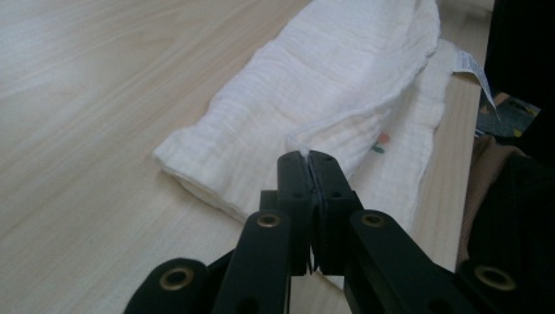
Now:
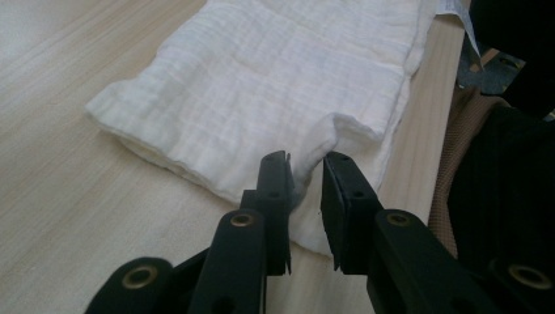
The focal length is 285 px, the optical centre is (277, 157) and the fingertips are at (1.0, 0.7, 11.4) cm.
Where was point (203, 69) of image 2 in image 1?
[251, 120]
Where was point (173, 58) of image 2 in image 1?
[227, 109]
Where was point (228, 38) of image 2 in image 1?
[272, 92]
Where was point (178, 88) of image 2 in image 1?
[231, 137]
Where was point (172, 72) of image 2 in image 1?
[226, 122]
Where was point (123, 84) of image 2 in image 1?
[185, 132]
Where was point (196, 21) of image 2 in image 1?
[245, 76]
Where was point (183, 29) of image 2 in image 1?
[234, 83]
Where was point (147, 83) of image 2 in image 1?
[205, 131]
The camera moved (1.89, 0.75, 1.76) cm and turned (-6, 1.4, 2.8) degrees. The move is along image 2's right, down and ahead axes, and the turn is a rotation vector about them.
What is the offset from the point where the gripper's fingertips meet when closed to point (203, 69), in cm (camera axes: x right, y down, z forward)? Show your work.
In image 1: (251, 120)
Lens distortion: small
With the camera's turn undone = (251, 120) rotated by (6, -1.4, -2.8) degrees = (241, 91)
Shift in x = 241 - 203 = 38 px
Pixels from centre = 241 - 277 = -36 px
Depth = (focal length * move right - pixels from centre * move ahead) / shift = (285 * 1.89 - (-36) * 1.76) / 38 = (538.65 - (-63.36)) / 38 = 602.01 / 38 = 15.8 cm
Right of the camera = (x - centre x) * depth / focal length = (203 - 277) * 15.8 / 285 = -4.1 cm
Down from the camera = (y - centre y) * depth / focal length = (69 - 157) * 15.8 / 285 = -4.9 cm
From the fingertips = (right, down, depth) - fingertips = (-4.1, -4.9, 15.8) - (1.0, 0.7, 11.4) = (-5.1, -5.6, 4.4) cm
Between the fingers? no
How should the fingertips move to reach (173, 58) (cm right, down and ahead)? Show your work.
In image 1: (227, 109)
Lens distortion: small
With the camera's turn undone = (227, 109) rotated by (6, -1.4, -2.8) degrees = (215, 80)
Shift in x = 215 - 173 = 42 px
Pixels from centre = 215 - 277 = -62 px
Depth = (focal length * move right - pixels from centre * move ahead) / shift = (285 * 1.89 - (-62) * 1.76) / 42 = (538.65 - (-109.12)) / 42 = 647.77 / 42 = 15.4 cm
Right of the camera = (x - centre x) * depth / focal length = (173 - 277) * 15.4 / 285 = -5.6 cm
Down from the camera = (y - centre y) * depth / focal length = (58 - 157) * 15.4 / 285 = -5.3 cm
From the fingertips = (right, down, depth) - fingertips = (-5.6, -5.3, 15.4) - (1.0, 0.7, 11.4) = (-6.6, -6.0, 4.0) cm
Between the fingers? no
